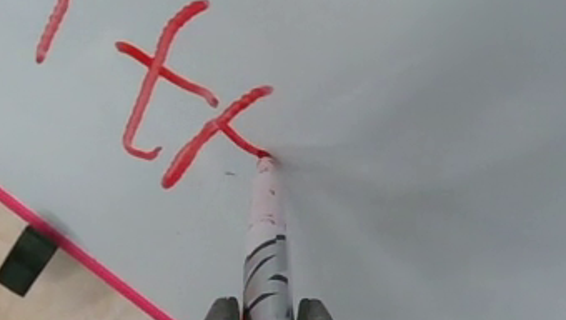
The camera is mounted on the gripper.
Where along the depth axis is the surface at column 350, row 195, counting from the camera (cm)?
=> 18.7 cm
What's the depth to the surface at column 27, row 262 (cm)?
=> 24.9 cm
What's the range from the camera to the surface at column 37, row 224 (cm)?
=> 25.7 cm
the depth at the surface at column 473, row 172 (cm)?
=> 16.6 cm
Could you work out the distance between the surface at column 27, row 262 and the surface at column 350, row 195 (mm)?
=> 126 mm
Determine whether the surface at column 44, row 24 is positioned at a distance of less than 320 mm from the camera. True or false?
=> True
